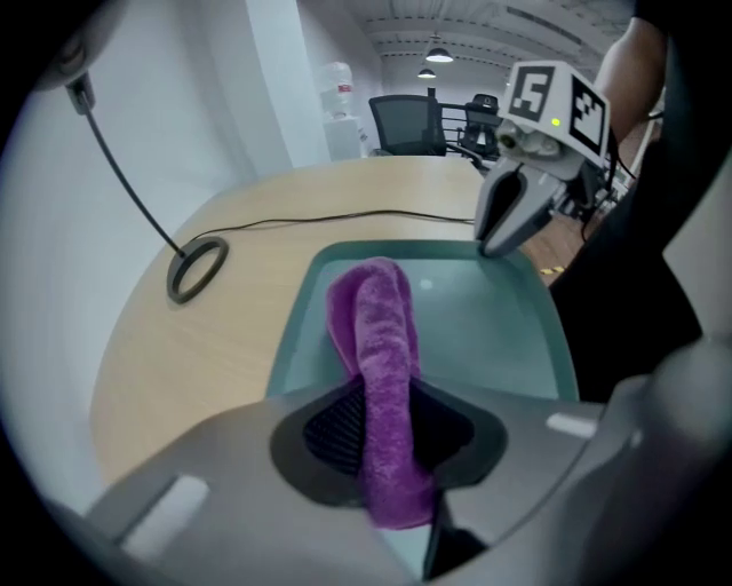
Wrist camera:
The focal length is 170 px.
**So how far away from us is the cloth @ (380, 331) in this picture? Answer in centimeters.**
10.3

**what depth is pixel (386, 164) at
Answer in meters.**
0.376

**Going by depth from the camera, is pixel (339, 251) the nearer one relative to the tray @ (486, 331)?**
no

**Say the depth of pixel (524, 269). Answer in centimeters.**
15.4

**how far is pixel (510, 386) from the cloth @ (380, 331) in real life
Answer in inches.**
4.4

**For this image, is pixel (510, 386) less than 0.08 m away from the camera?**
no

